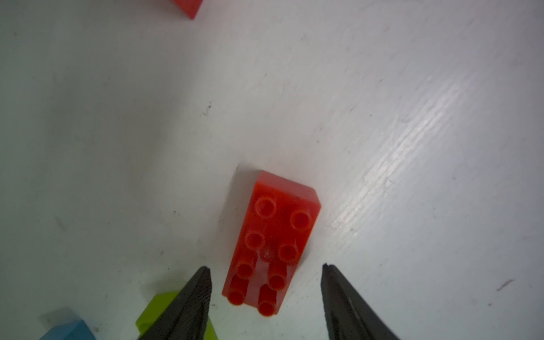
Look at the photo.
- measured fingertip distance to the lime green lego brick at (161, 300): 3 in
